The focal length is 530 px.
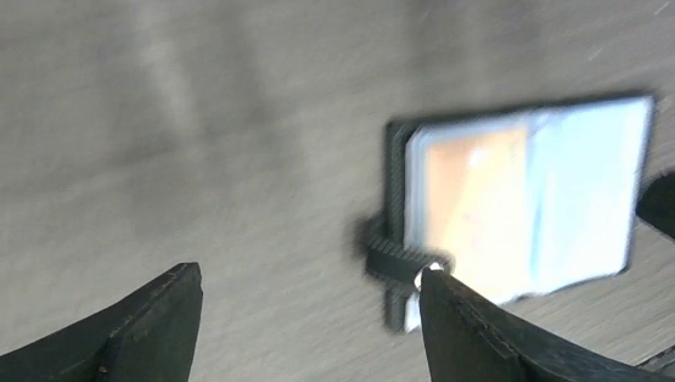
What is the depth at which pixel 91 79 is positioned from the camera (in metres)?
0.175

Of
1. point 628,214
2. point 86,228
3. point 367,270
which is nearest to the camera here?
point 86,228

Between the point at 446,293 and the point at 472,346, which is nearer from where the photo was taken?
the point at 472,346

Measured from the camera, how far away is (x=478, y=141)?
9.30 inches

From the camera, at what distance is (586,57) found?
259 mm

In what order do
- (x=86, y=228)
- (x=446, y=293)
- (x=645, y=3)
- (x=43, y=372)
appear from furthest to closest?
(x=645, y=3)
(x=86, y=228)
(x=446, y=293)
(x=43, y=372)

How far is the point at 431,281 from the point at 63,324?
0.469 feet

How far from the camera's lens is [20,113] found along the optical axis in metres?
0.168

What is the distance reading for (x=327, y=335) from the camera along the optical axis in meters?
0.243

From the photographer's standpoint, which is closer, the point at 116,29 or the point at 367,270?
the point at 116,29

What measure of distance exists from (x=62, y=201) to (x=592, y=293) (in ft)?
0.938

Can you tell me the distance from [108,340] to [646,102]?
27.8 cm

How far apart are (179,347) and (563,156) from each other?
0.682 feet

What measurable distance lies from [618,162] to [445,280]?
0.195m

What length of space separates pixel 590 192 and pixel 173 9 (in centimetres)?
21.8

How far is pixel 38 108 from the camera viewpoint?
6.71 inches

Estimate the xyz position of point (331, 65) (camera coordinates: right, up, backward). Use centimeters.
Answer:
(-0.3, 4.9, -20.7)

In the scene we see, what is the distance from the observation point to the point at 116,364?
0.085 metres

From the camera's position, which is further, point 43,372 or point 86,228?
point 86,228

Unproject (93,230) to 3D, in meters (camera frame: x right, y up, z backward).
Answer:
(-0.089, -0.014, -0.188)

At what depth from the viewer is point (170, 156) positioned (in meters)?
0.192

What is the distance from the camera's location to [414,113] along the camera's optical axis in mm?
229

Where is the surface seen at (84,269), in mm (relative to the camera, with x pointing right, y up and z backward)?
(-94, -29, -190)
